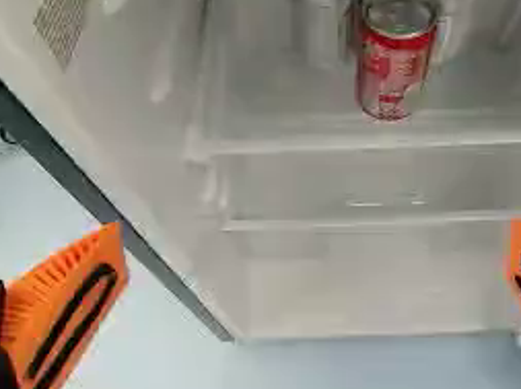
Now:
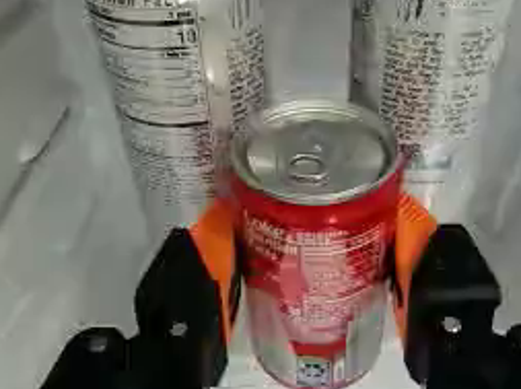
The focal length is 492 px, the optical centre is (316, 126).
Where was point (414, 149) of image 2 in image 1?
[441, 6]
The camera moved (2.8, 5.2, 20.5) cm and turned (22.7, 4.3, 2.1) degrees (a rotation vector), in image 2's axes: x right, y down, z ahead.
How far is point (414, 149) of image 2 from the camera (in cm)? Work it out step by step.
In image 1: (441, 6)
Lens distortion: small
Corrected for the turn = (441, 6) rotated by (-22.7, -4.3, -2.1) degrees = (399, 201)
Disparity in y = 201 - 149 = 52 px
Pixels from centre = 201 - 126 = 75 px
Depth = (focal length × move down - pixels from centre × move ahead) / disparity = (492 × 5.2 - 75 × 20.5) / 52 = (2558.4 - 1537.5) / 52 = 1020.9 / 52 = 19.6 cm
